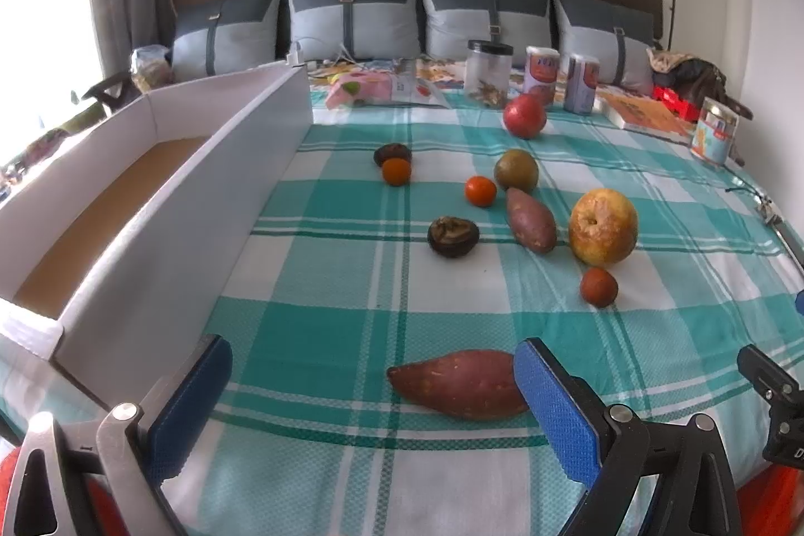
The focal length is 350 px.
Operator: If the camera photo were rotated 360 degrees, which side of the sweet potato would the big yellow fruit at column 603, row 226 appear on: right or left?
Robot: Right
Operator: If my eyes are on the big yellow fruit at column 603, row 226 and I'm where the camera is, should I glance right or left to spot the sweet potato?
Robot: Left
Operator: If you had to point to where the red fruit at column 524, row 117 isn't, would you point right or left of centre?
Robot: Left
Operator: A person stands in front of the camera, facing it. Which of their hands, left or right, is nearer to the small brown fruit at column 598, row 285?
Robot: Left
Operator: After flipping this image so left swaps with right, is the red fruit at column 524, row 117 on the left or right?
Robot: Left
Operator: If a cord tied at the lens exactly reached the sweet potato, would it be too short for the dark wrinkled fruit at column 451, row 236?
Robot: Yes
